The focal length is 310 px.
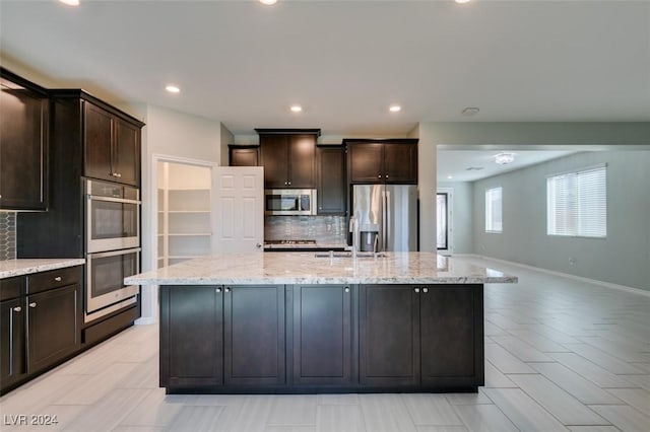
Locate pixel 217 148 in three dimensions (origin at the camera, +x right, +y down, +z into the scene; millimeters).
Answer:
(-1575, -993, 4578)

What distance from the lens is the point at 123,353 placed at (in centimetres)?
297

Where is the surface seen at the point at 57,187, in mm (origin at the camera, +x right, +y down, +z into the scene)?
(-2497, -270, 2906)

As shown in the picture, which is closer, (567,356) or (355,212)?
(567,356)

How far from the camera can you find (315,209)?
493 centimetres

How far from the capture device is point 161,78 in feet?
10.4

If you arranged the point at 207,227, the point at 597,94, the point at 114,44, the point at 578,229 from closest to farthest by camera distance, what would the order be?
the point at 114,44
the point at 597,94
the point at 207,227
the point at 578,229

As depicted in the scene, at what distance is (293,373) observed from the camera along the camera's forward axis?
7.11 ft

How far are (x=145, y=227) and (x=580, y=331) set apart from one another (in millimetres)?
5228

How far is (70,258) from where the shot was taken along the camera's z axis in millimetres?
2879

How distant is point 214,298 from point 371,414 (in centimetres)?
128

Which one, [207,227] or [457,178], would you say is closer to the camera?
[207,227]

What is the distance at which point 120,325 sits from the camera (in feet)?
11.2

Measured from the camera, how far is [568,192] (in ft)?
21.9

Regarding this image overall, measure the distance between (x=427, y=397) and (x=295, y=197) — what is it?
337cm

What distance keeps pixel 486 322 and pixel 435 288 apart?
2218 millimetres

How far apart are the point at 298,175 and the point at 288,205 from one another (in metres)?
0.49

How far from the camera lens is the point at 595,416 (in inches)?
79.0

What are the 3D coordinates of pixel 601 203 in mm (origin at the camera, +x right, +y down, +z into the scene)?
(5213, -239, 5867)

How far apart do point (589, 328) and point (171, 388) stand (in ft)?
14.5

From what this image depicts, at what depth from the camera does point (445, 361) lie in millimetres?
2189

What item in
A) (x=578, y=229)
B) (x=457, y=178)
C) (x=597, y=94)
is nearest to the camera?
(x=597, y=94)

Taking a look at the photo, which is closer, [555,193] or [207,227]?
[207,227]
